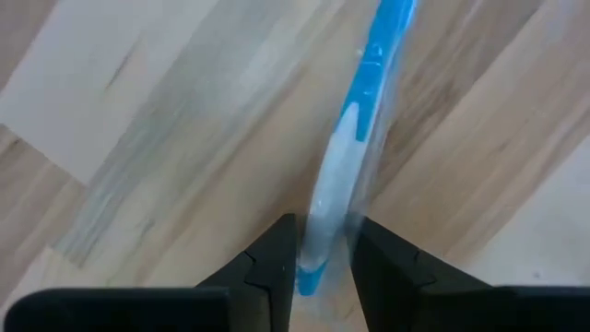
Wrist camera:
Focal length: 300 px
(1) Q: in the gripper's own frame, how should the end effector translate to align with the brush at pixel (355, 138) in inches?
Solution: 0.4 inches to the right, then 1.2 inches up
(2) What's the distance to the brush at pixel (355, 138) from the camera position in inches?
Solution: 4.0 inches
